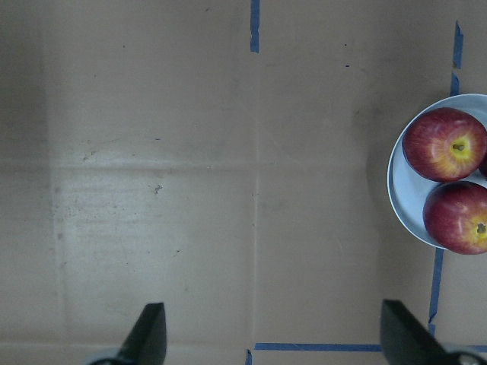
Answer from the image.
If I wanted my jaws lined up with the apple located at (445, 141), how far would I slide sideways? The lateral offset of the apple located at (445, 141) from the gripper fingertips is 18.8 cm to the right.
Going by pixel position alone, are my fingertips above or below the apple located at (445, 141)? In the shot, the fingertips are below the apple located at (445, 141).
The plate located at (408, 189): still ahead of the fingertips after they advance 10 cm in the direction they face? yep
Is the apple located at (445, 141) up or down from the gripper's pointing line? In the gripper frame, pointing straight at the apple located at (445, 141) requires the gripper to move up.
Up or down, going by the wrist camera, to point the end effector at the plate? To line up on the plate, the camera view shows the gripper should go up.
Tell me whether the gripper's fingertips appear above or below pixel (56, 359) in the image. In the image, the gripper's fingertips are above pixel (56, 359).
